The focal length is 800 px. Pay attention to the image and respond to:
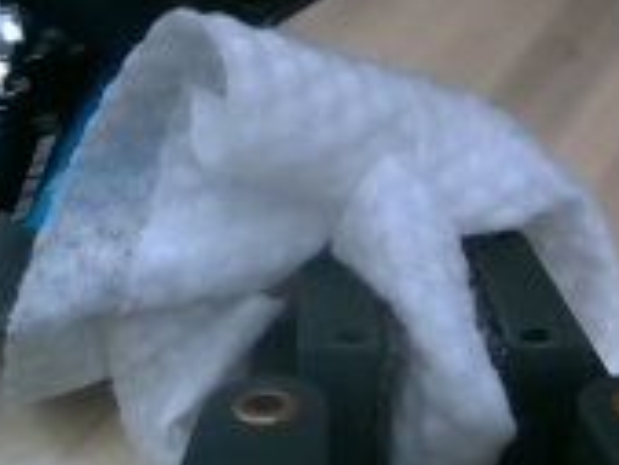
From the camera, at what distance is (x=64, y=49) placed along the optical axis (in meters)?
0.09

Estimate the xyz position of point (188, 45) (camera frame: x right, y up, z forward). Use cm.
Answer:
(-1.0, 1.6, 6.7)

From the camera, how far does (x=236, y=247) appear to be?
76mm

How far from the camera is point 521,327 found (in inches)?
2.87

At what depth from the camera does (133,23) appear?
70 millimetres

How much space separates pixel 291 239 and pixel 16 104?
0.119 ft

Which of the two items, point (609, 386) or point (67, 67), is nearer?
point (609, 386)

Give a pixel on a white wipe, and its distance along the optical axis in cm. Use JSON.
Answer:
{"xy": [291, 192], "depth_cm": 7.7}

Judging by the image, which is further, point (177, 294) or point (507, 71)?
point (507, 71)

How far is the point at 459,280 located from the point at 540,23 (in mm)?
81

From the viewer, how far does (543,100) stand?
135 mm

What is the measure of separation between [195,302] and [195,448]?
0.83 inches

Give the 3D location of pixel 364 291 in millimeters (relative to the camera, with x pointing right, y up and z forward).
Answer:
(6, -6, 79)

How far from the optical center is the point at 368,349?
0.07m

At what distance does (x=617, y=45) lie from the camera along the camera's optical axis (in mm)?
142

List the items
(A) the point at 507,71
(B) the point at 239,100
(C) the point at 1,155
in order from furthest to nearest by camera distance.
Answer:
(A) the point at 507,71 > (C) the point at 1,155 > (B) the point at 239,100

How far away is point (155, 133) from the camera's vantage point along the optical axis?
72 mm

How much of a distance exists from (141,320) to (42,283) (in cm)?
1.1
